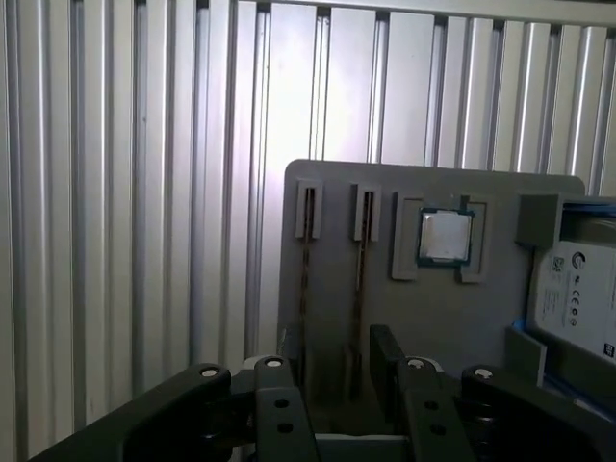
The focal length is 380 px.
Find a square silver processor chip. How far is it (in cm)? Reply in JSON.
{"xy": [446, 228], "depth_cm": 24.4}
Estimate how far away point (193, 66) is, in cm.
24.8
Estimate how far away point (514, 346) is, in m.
0.25
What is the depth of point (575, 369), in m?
0.21
